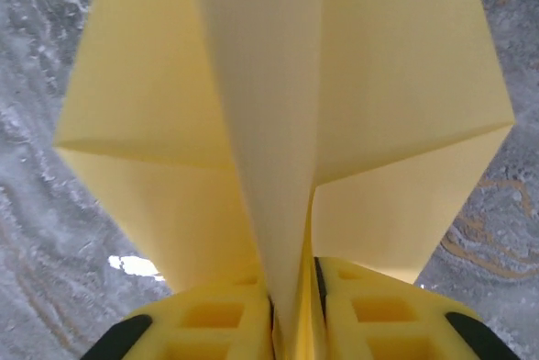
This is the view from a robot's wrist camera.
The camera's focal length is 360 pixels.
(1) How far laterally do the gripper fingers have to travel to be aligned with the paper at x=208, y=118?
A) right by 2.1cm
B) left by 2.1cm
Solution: B
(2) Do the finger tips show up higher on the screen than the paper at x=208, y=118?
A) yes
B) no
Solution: B
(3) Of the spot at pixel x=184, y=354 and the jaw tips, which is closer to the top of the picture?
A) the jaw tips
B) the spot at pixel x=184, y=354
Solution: A
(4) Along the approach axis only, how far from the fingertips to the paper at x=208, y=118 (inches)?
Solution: 0.3in
